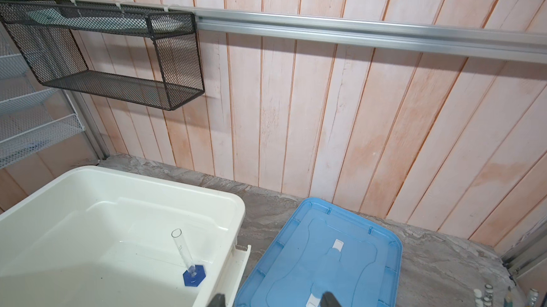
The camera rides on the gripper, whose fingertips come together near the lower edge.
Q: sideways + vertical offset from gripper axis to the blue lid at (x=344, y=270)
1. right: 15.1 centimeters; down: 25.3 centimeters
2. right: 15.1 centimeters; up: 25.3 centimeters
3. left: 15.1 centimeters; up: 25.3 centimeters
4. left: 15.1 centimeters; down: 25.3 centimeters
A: 1
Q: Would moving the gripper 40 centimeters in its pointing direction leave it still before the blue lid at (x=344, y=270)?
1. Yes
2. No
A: 2
